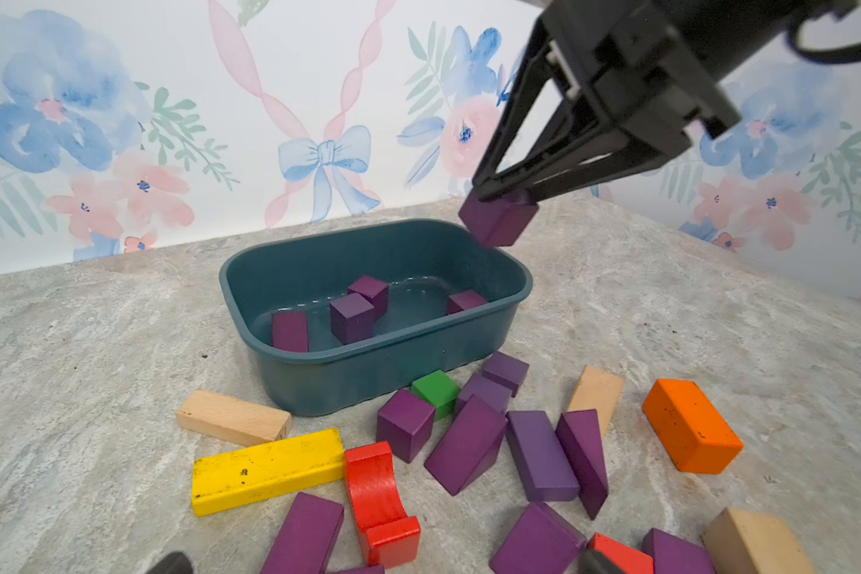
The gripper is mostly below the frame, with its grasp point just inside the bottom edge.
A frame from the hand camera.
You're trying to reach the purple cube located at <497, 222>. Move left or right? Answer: right
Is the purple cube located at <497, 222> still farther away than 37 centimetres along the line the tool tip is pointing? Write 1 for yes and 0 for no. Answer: 0
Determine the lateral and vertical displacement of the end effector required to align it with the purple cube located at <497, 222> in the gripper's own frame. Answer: right 5.9 centimetres; up 4.3 centimetres
